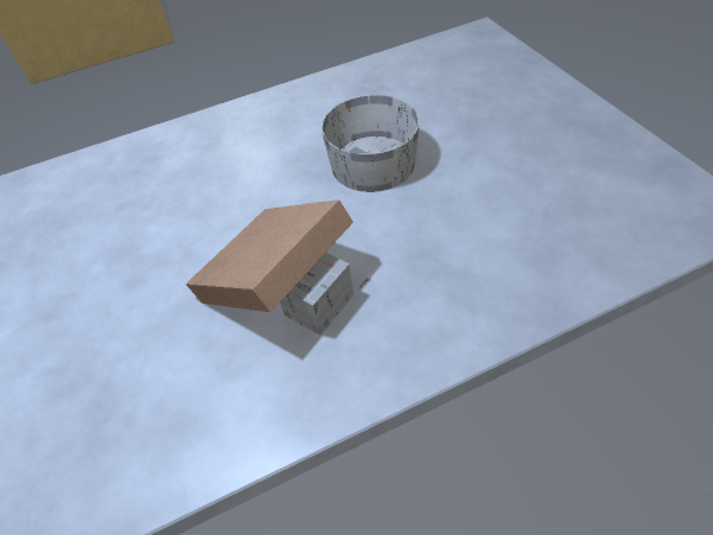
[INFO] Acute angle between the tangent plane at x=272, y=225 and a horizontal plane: 31 degrees
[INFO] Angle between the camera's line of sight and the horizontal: 50 degrees
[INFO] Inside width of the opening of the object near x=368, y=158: 11.9cm
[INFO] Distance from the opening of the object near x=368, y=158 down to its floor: 6.2cm
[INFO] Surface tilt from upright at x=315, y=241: 31 degrees
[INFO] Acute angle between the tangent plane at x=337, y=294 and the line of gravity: 0 degrees
